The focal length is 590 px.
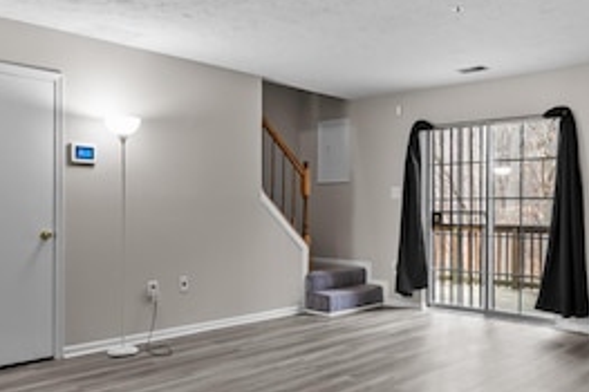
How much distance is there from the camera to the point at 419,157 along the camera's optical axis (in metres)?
6.89

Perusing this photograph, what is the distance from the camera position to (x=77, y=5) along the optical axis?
14.0ft

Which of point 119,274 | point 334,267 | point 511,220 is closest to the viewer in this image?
point 119,274

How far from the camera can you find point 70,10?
4374 mm

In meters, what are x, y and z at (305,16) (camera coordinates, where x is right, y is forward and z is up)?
(0.10, 4.37, 1.31)

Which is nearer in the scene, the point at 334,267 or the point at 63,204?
the point at 63,204

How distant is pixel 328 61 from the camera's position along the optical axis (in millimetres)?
5654

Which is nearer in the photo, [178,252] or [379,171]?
[178,252]

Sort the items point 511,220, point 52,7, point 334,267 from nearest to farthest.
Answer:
1. point 52,7
2. point 511,220
3. point 334,267

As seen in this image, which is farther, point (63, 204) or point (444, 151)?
point (444, 151)

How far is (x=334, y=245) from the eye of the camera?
7.82 metres

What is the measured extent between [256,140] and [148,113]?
128cm

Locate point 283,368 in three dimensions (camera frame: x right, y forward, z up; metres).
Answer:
(-0.06, 4.36, -1.28)

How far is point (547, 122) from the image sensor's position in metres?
5.94

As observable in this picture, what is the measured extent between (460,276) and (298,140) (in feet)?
9.85

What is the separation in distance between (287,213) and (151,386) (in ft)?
13.2

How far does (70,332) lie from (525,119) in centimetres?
472

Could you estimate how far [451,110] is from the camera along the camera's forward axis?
21.7ft

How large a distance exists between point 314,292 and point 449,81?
2.80 meters

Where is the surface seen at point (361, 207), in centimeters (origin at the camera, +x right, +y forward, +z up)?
(90, 754, -15)

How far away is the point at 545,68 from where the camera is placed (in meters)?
5.69

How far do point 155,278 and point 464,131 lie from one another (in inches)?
147

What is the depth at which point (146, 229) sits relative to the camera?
5388 mm
